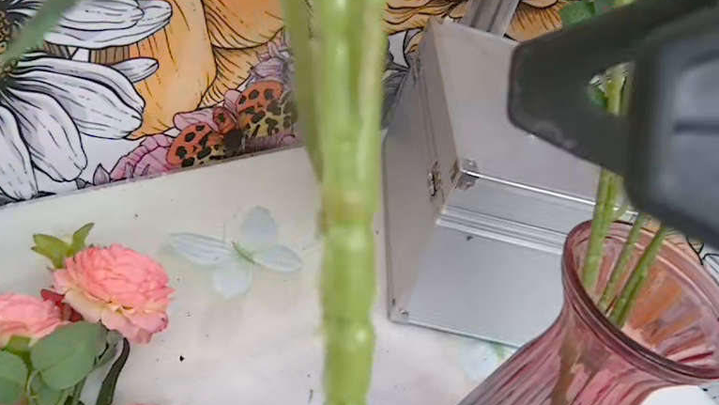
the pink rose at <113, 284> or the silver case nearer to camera the pink rose
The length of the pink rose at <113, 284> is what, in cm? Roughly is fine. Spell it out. seven centimetres
